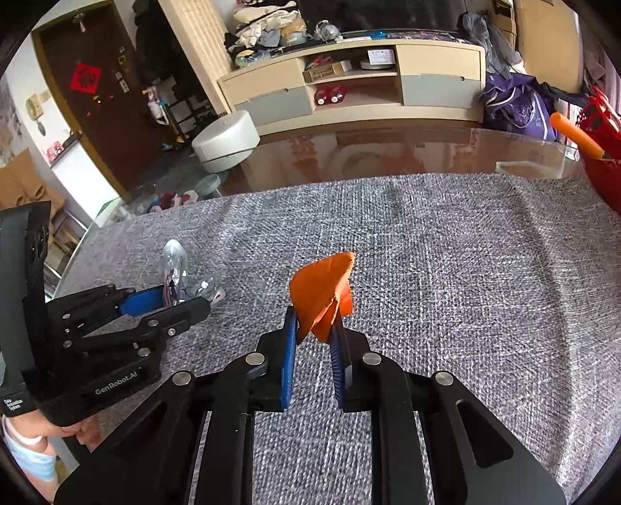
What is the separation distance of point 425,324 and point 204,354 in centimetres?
15.9

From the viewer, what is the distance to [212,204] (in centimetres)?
27.4

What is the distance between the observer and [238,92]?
3.583 feet

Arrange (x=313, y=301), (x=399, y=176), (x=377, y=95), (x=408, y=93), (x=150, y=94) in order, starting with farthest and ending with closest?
(x=150, y=94)
(x=377, y=95)
(x=408, y=93)
(x=399, y=176)
(x=313, y=301)

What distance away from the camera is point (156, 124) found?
1607 millimetres

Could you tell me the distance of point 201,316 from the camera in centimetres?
15.1

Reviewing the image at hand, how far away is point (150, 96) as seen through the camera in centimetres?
131.4

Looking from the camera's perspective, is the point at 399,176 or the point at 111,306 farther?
the point at 399,176

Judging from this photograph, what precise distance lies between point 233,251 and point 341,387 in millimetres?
172

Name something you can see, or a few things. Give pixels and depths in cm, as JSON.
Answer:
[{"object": "crumpled orange scrap", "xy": [321, 295], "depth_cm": 10.9}]

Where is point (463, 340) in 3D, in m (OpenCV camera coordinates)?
(0.095, 0.052, 0.119)

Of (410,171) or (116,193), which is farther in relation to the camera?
(116,193)

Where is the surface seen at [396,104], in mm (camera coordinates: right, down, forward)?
(457, -799, 1018)

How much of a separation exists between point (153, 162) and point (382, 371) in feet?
7.805

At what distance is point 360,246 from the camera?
7.14 inches

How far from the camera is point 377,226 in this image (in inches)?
7.41

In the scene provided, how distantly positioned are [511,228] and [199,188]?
400 mm

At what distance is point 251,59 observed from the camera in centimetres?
103.5
